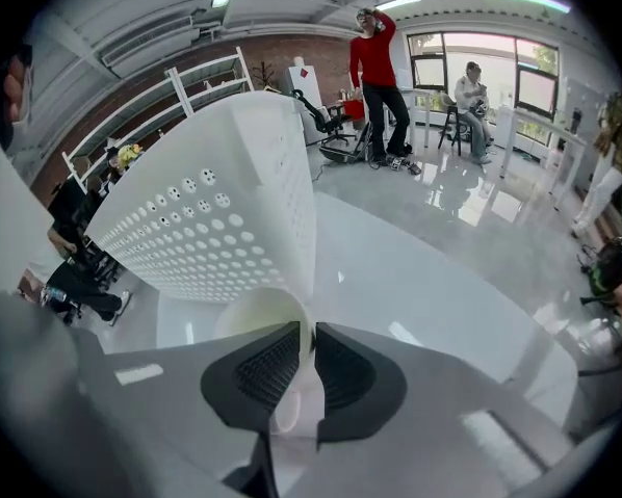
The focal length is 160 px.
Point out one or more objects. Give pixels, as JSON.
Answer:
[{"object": "basket", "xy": [210, 224]}, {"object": "cup", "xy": [252, 311]}]

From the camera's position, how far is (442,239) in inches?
30.28

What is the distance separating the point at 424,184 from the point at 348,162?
903 millimetres

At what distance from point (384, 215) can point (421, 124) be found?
434.3cm

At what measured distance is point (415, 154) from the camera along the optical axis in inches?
63.25

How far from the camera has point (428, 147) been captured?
1.748 m

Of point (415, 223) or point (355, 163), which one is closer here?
point (415, 223)

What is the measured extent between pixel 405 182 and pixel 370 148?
0.600 metres

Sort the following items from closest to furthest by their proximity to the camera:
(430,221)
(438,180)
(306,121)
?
(430,221) → (438,180) → (306,121)

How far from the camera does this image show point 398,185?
3.932 ft

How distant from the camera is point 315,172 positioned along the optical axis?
1.726m

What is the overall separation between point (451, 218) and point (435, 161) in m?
1.103

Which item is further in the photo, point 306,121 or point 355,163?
point 306,121

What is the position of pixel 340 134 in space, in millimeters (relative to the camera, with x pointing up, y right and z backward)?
(1997, 520, -2366)

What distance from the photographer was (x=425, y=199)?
101.8 centimetres

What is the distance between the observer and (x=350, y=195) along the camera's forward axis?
4.050 ft

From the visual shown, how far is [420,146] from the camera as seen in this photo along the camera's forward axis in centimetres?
180.6

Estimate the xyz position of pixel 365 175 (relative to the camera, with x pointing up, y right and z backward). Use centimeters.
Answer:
(72.9, 54.0, -142.6)
